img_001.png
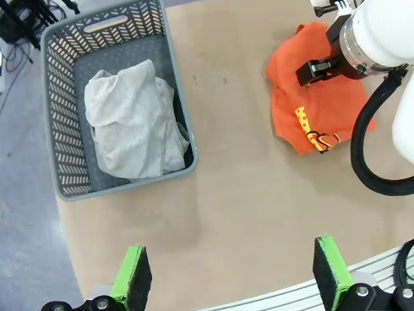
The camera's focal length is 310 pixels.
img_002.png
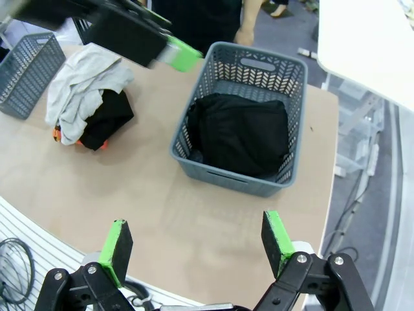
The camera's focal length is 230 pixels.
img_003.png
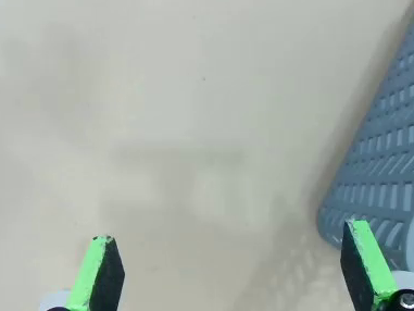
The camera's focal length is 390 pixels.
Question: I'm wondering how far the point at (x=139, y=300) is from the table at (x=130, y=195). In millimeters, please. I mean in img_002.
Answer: My estimate is 288 millimeters.

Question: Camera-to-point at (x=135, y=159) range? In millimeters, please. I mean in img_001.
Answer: About 476 millimeters.

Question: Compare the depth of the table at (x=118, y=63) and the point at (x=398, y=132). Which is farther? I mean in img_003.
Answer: The table at (x=118, y=63) is deeper.

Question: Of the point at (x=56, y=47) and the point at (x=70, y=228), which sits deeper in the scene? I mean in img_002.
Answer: The point at (x=56, y=47) lies farther out.

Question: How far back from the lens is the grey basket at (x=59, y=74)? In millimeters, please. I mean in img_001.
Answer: Around 501 millimeters.

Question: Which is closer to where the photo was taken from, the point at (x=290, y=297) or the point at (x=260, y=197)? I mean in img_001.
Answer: The point at (x=260, y=197), by the look of it.

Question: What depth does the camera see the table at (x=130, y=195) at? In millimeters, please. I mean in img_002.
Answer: Maybe 506 millimeters.

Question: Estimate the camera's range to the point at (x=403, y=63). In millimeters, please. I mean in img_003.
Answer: Looks like 242 millimeters.

